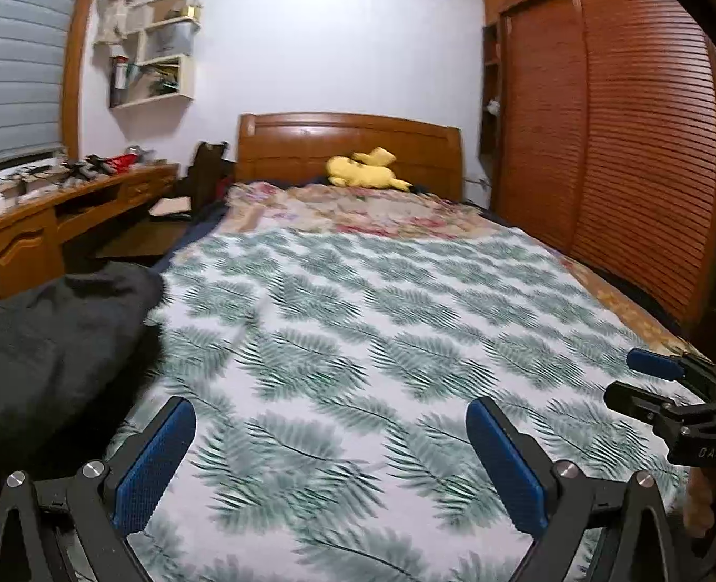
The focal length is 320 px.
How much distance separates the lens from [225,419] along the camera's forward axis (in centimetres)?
32.7

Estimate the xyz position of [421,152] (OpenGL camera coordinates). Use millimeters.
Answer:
(403, 861, -1889)

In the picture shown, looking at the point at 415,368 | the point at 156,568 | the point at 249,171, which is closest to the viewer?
the point at 156,568

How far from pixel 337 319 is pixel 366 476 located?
324 mm

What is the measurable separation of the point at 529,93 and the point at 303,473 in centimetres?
179.5

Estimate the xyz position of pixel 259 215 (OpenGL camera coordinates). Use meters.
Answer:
(-0.386, 0.305, -1.239)

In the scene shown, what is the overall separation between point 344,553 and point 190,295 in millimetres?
567

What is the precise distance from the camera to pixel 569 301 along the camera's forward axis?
72.2 cm

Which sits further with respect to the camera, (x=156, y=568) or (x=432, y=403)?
(x=432, y=403)

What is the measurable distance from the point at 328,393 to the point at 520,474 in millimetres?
341

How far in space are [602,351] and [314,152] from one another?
174.7 centimetres

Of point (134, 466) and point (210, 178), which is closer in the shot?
point (134, 466)

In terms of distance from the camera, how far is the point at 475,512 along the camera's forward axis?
9.57 inches

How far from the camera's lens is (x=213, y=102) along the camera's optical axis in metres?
1.623

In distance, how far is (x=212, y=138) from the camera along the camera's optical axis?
5.681 feet

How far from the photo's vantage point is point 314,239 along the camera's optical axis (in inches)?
38.15

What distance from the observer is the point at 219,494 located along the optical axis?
0.754 feet

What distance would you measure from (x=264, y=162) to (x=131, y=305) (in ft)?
5.506

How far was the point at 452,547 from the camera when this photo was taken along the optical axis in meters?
0.209

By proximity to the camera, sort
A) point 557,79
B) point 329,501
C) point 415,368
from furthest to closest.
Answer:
point 557,79 > point 415,368 > point 329,501

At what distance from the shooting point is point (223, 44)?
57.11 inches

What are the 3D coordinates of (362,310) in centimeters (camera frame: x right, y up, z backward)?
(0.8, -3.6, -61.7)

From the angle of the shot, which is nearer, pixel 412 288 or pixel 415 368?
pixel 415 368
